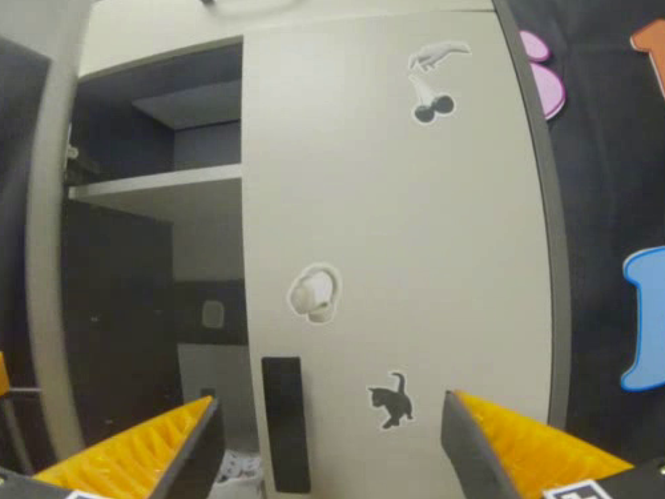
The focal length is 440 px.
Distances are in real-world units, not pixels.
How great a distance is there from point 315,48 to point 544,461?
0.410 m

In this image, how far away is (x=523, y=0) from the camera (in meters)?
0.725

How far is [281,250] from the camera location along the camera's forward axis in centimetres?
36.5

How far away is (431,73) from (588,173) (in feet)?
1.604

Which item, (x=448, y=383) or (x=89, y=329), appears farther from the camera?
(x=89, y=329)

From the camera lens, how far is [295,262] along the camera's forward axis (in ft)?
1.188

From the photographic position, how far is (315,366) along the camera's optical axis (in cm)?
35.2

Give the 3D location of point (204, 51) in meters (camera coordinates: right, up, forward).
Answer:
(-0.140, 0.244, 0.409)

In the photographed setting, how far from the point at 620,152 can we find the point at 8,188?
45.60 inches

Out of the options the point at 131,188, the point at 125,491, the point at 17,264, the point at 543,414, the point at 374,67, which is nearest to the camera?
the point at 125,491

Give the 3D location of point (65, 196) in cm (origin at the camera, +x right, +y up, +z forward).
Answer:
(-31.7, 6.7, 43.8)

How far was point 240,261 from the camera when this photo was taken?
676 millimetres

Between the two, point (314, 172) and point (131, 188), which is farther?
point (131, 188)

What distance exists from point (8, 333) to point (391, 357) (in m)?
0.731

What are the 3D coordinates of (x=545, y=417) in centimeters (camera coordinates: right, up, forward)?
(18.0, -16.4, 30.9)

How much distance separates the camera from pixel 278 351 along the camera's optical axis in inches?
14.09

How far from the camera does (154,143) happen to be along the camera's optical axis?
64.5cm

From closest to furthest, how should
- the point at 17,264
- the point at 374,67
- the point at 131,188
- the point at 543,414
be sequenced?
the point at 543,414 < the point at 374,67 < the point at 131,188 < the point at 17,264

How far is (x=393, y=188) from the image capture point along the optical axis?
1.156ft

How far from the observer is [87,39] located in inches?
16.84

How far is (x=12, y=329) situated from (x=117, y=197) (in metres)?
0.454

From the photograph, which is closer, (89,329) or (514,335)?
(514,335)

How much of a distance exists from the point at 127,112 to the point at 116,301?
31.4 centimetres
